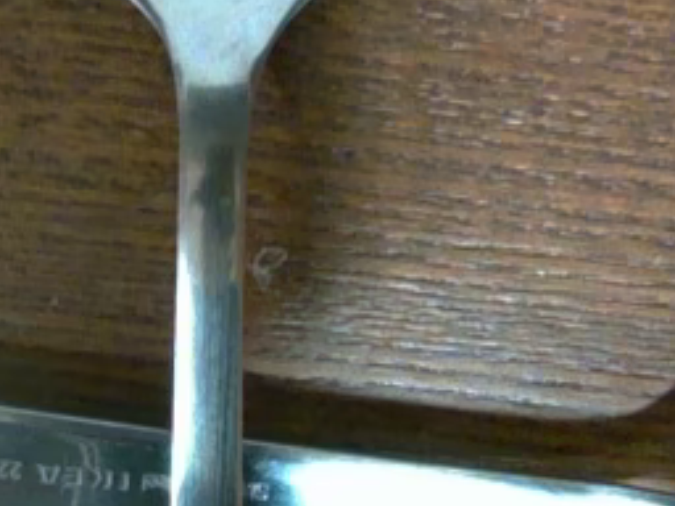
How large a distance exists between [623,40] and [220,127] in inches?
1.54

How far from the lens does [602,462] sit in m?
0.10

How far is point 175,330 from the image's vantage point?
84 millimetres

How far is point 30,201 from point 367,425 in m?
0.04

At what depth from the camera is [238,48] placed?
76mm

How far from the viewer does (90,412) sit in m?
0.09

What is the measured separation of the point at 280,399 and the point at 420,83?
0.03 meters

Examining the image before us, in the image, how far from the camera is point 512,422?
0.09 m

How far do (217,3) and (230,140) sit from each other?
0.039ft

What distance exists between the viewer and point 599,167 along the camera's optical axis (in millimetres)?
90

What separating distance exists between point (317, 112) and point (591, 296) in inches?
1.35

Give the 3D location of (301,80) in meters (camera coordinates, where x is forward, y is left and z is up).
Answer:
(0.082, 0.004, 0.016)

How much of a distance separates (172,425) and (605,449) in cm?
4.7

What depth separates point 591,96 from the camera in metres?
0.09

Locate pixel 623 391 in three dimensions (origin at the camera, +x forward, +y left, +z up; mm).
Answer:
(96, -30, -15)

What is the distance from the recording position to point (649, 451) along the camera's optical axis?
9.8 centimetres

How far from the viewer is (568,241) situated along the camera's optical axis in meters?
0.09

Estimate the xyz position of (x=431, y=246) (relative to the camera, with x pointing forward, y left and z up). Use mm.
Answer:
(88, -9, 1)
